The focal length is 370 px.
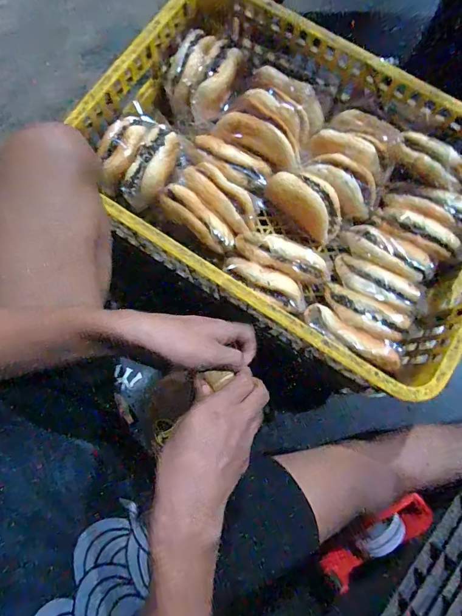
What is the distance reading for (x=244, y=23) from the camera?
64.3 cm

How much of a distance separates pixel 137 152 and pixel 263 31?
0.999ft

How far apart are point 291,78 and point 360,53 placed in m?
0.116

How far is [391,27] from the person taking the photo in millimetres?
988

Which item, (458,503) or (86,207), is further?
(458,503)

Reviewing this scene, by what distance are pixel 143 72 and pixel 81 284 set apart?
0.370m

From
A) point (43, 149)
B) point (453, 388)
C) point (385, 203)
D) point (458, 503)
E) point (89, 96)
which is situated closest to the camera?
point (43, 149)

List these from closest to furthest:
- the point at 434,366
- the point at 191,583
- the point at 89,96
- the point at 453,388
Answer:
the point at 191,583, the point at 434,366, the point at 89,96, the point at 453,388

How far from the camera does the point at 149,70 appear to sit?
0.595 metres

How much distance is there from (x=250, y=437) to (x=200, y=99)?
56.7 centimetres

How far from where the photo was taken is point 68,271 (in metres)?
0.468

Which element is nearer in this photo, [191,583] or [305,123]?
[191,583]

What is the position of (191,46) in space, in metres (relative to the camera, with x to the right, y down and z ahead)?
(-0.068, -0.445, 0.622)

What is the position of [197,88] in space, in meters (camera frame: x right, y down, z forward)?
(-0.057, -0.368, 0.614)

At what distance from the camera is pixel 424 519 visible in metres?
0.620

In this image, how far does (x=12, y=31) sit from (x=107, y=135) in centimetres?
66.1

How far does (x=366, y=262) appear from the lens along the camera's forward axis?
1.892 ft

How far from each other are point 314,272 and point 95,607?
45.8 cm

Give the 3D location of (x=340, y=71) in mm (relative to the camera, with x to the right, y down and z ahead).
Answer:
(180, -388, 602)

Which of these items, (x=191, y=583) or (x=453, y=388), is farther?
(x=453, y=388)

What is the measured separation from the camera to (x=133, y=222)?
50.6cm

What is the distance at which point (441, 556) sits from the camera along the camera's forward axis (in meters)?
0.649

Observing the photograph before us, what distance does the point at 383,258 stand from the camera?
0.564 meters
